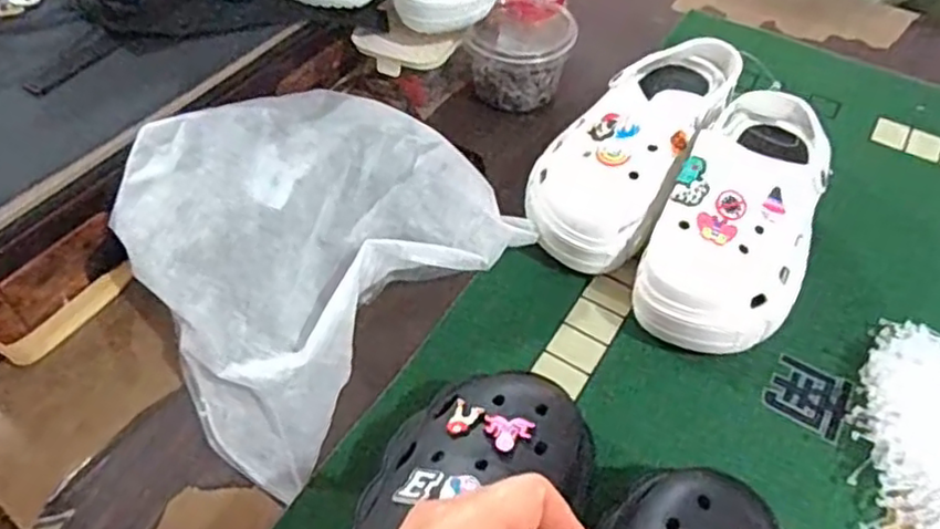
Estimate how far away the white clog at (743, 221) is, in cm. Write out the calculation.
Endpoints: (799, 97), (687, 350)
True span ≈ 22.5 cm
Span in pixels = √((799 - 687)² + (350 - 97)²) = 277 px
Focal length ≈ 720 px
Depth = focal length × true span / span in pixels = 720 × 22.5 / 277 = 58.5 cm
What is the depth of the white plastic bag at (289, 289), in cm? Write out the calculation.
Endpoints: (470, 162), (208, 443)
True span ≈ 31.3 cm
Span in pixels = √((470 - 208)² + (443 - 162)²) = 384 px
Depth = focal length × true span / span in pixels = 720 × 31.3 / 384 = 58.7 cm
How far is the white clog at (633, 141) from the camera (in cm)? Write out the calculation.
Endpoints: (703, 37), (565, 267)
True span ≈ 23.6 cm
Span in pixels = √((703 - 565)² + (267 - 37)²) = 268 px
Depth = focal length × true span / span in pixels = 720 × 23.6 / 268 = 63.4 cm
